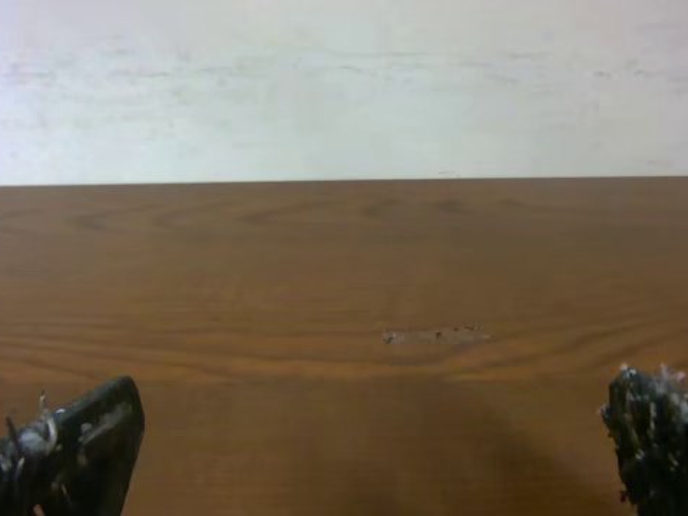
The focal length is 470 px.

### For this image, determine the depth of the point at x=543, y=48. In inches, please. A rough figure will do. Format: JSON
{"result_in": 20}

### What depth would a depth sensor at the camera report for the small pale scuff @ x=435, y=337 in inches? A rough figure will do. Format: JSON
{"result_in": 14}

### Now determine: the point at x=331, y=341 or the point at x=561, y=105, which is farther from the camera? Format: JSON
{"result": "point at x=561, y=105"}

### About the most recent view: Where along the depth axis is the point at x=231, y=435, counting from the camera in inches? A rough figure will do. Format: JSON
{"result_in": 11}

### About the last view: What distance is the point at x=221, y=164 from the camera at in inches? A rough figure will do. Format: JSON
{"result_in": 23}

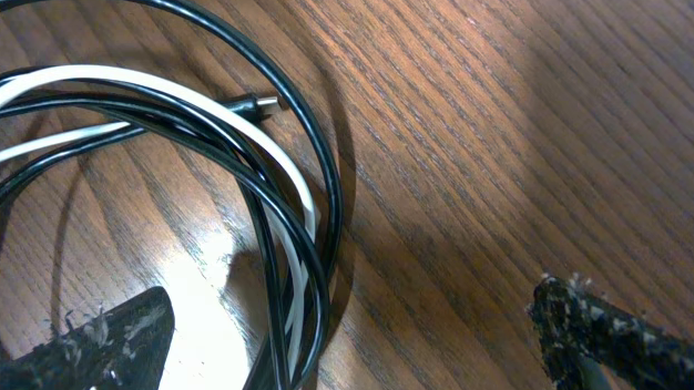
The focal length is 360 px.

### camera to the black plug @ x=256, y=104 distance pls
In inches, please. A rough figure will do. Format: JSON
{"result_in": 5}

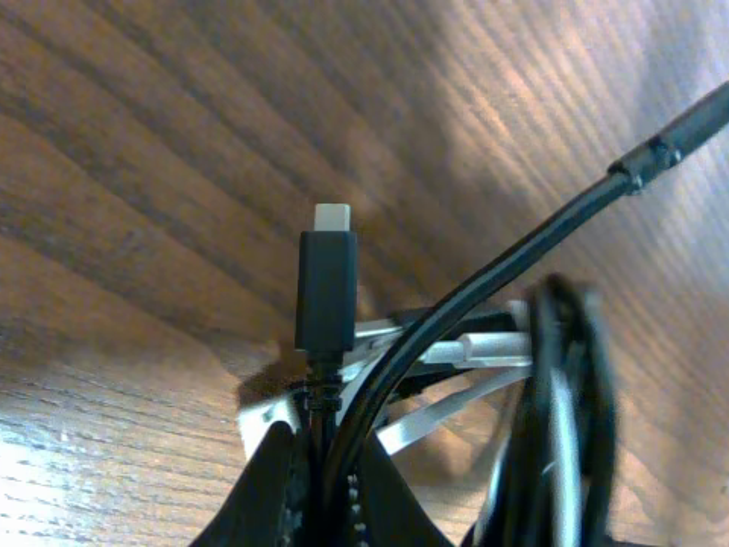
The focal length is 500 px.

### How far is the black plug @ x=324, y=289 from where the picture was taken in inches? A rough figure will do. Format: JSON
{"result_in": 4}

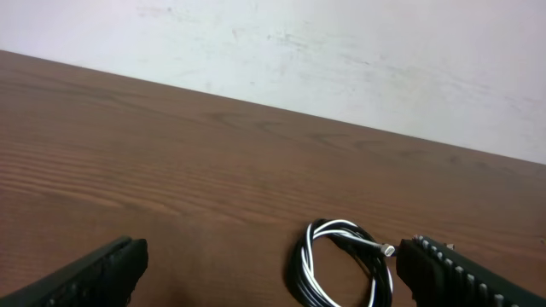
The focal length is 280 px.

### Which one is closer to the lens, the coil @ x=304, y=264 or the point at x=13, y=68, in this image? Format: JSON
{"result": "coil @ x=304, y=264"}

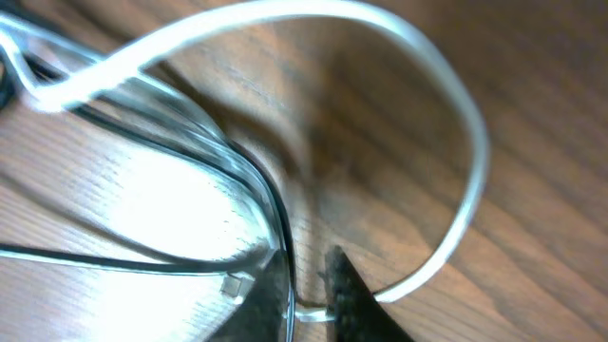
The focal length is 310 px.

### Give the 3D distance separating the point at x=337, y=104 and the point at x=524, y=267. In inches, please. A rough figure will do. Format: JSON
{"result_in": 4}

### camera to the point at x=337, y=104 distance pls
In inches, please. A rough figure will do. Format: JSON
{"result_in": 4}

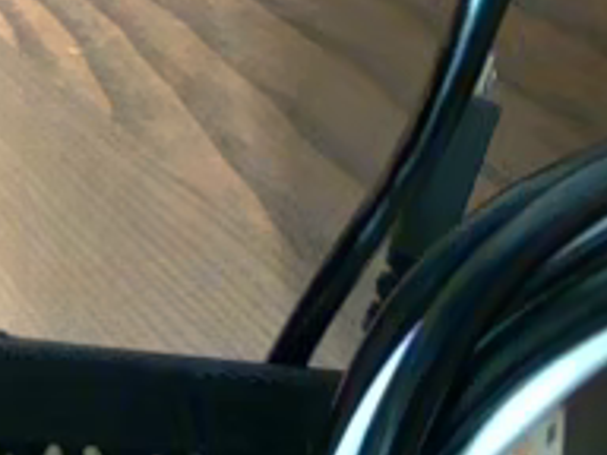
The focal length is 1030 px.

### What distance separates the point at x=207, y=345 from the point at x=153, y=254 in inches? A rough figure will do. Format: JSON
{"result_in": 1}

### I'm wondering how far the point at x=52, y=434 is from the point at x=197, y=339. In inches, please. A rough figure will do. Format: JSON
{"result_in": 5}

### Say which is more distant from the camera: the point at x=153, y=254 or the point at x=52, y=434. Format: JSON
{"result": "point at x=153, y=254"}

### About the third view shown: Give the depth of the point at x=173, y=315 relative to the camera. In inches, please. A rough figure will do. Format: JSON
{"result_in": 4}

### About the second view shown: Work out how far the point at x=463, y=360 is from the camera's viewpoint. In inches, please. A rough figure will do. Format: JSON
{"result_in": 4}

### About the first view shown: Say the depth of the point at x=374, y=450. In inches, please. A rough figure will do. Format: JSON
{"result_in": 11}

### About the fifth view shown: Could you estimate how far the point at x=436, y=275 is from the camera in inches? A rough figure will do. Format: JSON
{"result_in": 5}

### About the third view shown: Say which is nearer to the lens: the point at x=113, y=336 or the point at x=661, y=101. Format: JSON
{"result": "point at x=113, y=336"}

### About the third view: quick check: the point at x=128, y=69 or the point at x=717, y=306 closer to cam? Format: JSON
{"result": "point at x=128, y=69"}

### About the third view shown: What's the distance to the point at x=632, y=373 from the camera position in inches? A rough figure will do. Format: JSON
{"result_in": 9}

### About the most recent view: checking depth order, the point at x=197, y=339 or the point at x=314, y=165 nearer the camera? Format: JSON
{"result": "point at x=314, y=165"}

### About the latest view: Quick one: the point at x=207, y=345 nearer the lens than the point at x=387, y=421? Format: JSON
{"result": false}

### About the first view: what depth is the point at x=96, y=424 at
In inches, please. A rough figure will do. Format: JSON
{"result_in": 3}

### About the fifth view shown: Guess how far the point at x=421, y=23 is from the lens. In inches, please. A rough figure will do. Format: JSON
{"result_in": 4}

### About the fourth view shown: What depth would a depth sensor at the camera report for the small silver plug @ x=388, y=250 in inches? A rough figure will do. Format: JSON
{"result_in": 12}

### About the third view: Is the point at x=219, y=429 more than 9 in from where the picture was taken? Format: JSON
{"result": false}

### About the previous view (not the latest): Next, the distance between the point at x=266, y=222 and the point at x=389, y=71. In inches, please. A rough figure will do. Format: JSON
{"result_in": 3}

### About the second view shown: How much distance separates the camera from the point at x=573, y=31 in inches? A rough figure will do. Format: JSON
{"result_in": 5}

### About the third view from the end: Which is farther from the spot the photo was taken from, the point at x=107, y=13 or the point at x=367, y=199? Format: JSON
{"result": "point at x=107, y=13"}

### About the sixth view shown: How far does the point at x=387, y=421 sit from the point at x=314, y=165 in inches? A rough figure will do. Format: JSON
{"result_in": 4}

